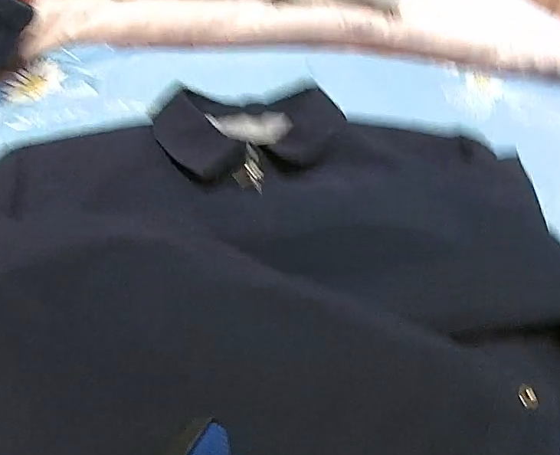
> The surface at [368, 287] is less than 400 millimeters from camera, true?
yep
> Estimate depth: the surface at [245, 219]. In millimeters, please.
305 millimeters
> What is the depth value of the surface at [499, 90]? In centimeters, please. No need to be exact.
62 centimeters
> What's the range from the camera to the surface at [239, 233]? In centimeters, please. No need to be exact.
30 centimeters
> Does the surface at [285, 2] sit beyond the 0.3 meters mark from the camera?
yep
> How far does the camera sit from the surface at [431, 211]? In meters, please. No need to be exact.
0.31 meters
